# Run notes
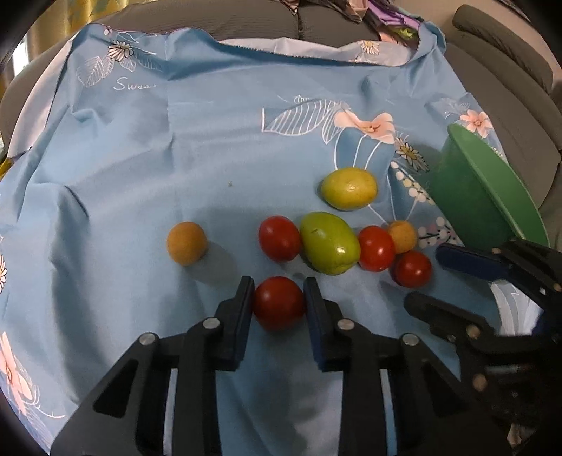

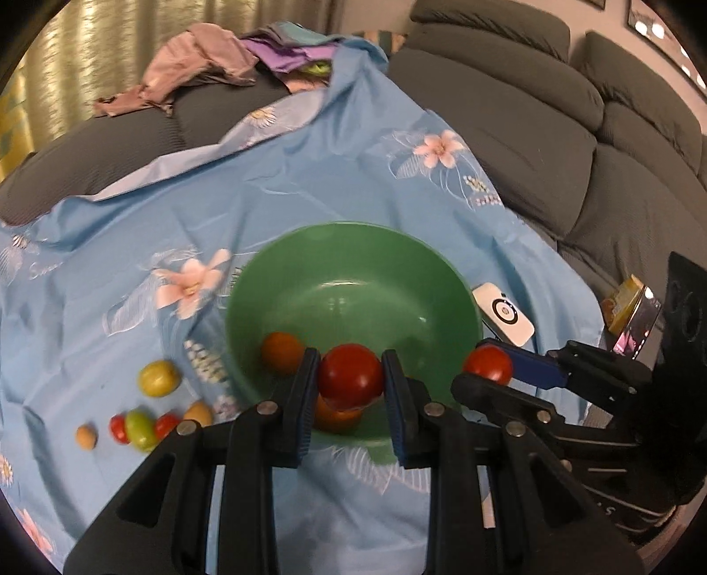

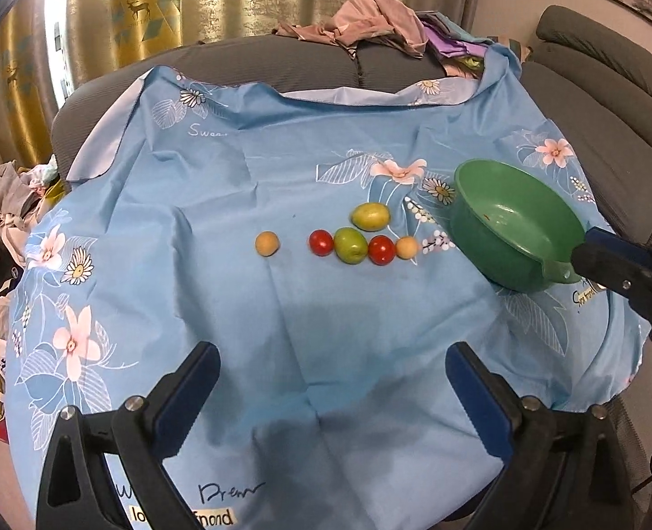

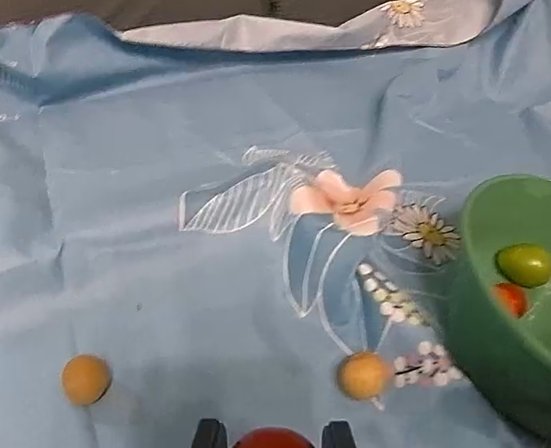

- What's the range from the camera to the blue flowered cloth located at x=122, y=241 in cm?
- 30.1 centimetres
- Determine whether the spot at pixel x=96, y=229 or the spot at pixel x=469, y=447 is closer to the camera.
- the spot at pixel x=469, y=447
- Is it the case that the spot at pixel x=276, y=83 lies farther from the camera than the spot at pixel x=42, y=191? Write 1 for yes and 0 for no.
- 1
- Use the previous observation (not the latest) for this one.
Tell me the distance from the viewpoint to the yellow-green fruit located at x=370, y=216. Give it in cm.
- 31.2 centimetres
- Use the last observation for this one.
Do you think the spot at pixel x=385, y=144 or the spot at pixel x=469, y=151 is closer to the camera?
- the spot at pixel x=385, y=144
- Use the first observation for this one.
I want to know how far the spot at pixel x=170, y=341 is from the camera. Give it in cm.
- 7.0 centimetres
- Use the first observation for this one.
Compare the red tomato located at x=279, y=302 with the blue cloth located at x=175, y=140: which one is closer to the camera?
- the red tomato
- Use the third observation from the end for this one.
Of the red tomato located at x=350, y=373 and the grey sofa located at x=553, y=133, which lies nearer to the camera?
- the red tomato
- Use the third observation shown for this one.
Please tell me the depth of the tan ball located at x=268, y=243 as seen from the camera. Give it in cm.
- 28.9 centimetres
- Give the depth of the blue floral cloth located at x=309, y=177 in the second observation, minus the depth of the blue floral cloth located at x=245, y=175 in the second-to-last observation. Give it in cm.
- 11.4 centimetres
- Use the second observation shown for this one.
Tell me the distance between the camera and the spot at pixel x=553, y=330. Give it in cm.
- 31.8 centimetres
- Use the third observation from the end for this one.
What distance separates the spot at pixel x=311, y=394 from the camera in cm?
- 9.2 centimetres
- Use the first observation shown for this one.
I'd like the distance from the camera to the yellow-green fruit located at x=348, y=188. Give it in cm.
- 15.0 centimetres
